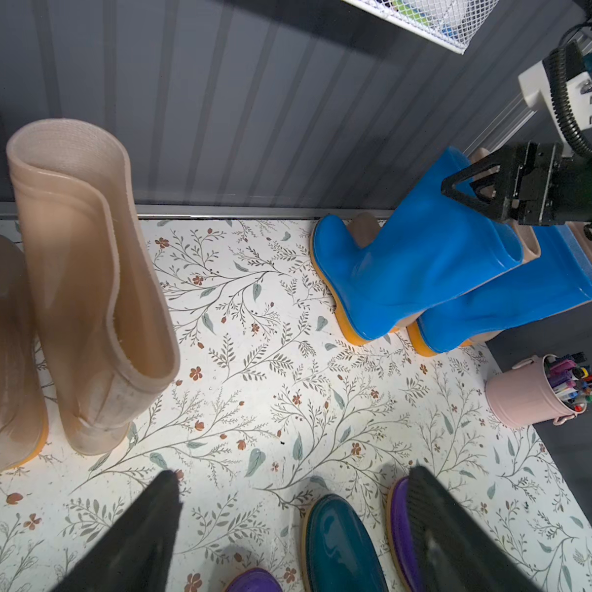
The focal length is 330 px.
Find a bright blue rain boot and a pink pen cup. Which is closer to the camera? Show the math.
Bright blue rain boot: at (555, 282), depth ≈ 42.6 cm
Pink pen cup: at (519, 393), depth ≈ 57.4 cm
Compare the depths: 42.6 < 57.4
Closer to the camera: bright blue rain boot
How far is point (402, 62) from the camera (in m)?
0.486
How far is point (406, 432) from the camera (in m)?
0.516
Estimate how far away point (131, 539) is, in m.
0.068
